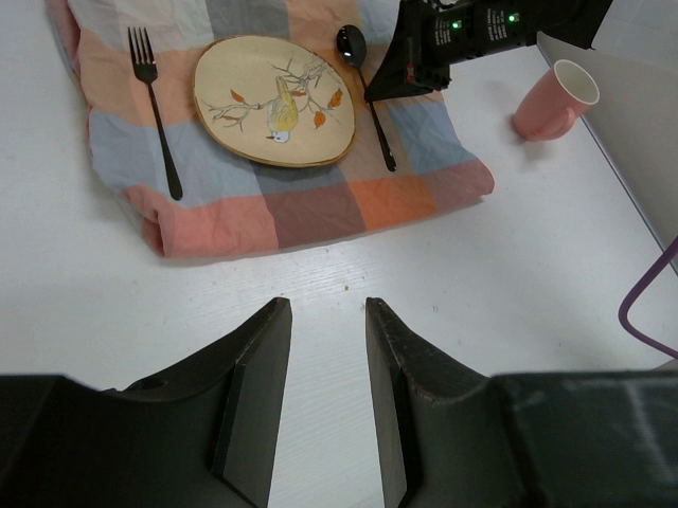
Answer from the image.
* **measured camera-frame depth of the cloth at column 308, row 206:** 17.7 in
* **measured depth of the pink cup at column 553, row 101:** 23.1 in
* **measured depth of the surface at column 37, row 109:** 15.9 in
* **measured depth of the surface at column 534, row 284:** 21.3 in
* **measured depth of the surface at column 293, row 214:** 17.3 in
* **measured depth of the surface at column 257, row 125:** 18.7 in
